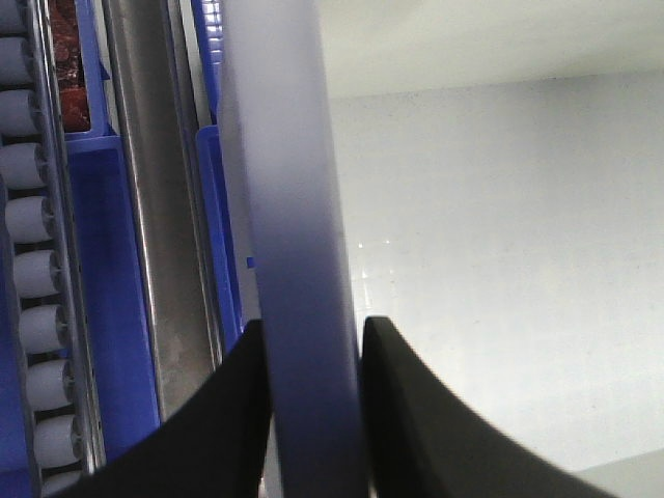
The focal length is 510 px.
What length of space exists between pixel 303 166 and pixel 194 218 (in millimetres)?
253

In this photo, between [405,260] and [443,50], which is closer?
[443,50]

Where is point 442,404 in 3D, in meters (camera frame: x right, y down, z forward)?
(0.020, 0.029, 0.083)

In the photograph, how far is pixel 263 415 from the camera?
0.316ft

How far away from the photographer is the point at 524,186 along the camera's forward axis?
0.319 metres

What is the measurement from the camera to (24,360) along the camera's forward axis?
12.90 inches

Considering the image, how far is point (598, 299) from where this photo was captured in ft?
1.067

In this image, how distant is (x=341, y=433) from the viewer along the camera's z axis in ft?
0.279

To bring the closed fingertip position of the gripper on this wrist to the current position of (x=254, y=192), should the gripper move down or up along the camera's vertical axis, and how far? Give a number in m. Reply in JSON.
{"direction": "up", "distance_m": 0.036}

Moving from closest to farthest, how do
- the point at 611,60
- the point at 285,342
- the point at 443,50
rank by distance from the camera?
the point at 285,342 < the point at 443,50 < the point at 611,60

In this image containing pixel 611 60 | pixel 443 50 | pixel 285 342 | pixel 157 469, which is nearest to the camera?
pixel 157 469

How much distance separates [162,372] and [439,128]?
22.2 centimetres

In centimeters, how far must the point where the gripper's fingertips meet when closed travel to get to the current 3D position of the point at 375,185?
19.2

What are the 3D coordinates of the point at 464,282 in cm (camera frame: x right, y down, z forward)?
(8.7, 3.4, 30.9)

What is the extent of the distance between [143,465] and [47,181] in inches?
13.12

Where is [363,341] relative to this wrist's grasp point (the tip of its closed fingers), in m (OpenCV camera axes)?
(0.010, -0.004, -0.007)

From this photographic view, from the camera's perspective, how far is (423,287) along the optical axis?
0.305 m

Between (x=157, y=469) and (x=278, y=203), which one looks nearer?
(x=157, y=469)

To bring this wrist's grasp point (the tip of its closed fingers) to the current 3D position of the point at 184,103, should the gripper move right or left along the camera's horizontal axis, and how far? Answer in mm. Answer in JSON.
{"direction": "left", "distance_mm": 89}

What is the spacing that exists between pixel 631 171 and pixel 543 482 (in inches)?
13.01

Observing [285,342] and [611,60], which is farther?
[611,60]

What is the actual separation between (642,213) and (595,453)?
0.158m

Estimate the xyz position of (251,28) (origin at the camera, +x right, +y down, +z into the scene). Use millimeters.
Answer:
(-11, -32, 84)

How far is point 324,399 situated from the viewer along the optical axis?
8.5cm

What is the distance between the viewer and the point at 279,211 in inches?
3.36

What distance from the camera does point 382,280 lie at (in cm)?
30.1

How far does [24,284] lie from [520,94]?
33.5cm
